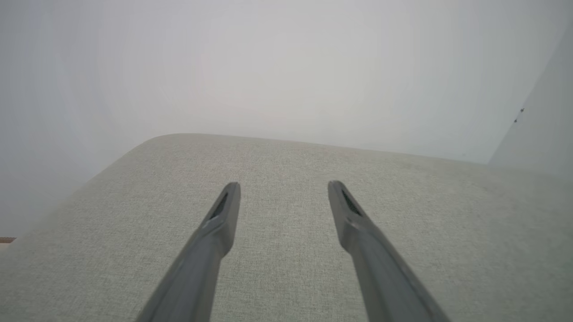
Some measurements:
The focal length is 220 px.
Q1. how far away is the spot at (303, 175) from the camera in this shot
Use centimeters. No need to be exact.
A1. Roughly 38 cm.

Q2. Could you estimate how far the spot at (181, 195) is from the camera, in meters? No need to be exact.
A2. Close to 0.32 m.

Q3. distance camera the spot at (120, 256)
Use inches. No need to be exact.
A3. It's roughly 9 in from the lens.

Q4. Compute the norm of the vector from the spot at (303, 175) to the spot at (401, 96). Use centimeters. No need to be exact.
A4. 44 cm or so.

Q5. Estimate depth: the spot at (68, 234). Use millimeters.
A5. It's roughly 255 mm from the lens.

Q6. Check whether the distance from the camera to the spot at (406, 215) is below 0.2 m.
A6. No.

